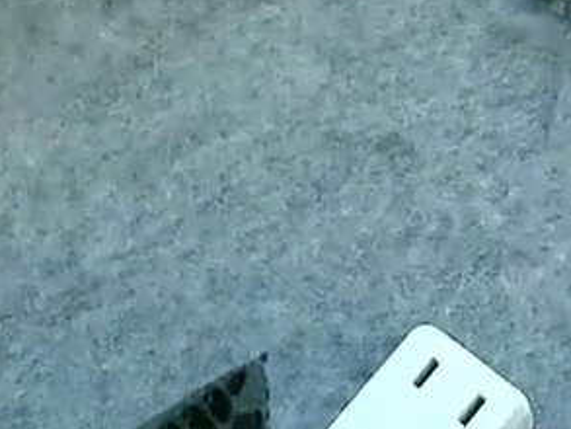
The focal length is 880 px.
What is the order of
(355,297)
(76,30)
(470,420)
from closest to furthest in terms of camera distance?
1. (470,420)
2. (355,297)
3. (76,30)

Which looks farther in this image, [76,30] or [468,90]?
[76,30]

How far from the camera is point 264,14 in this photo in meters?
0.24

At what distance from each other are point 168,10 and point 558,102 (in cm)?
11.1

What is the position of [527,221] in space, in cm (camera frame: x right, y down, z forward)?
(5.4, 0.2, 19.7)

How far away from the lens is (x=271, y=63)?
23.5cm

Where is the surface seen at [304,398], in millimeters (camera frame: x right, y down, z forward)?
(4, 41, 195)

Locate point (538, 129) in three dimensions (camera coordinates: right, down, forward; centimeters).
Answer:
(5.9, -2.0, 20.6)

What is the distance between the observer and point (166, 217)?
225mm

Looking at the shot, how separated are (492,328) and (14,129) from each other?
0.470 ft

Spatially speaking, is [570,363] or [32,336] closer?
[570,363]

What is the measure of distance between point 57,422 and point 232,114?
89 mm

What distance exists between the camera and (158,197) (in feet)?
0.75

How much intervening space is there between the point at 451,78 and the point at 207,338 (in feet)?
0.28

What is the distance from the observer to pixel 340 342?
0.651ft

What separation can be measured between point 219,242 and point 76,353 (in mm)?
44

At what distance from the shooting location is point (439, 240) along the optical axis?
0.660 feet

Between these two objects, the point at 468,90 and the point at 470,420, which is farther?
the point at 468,90

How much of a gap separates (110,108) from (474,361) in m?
0.12

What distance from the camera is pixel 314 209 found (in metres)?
0.21

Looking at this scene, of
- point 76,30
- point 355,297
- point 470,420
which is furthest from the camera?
point 76,30

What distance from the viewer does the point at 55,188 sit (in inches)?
9.36

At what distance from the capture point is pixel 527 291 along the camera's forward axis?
19.1 centimetres
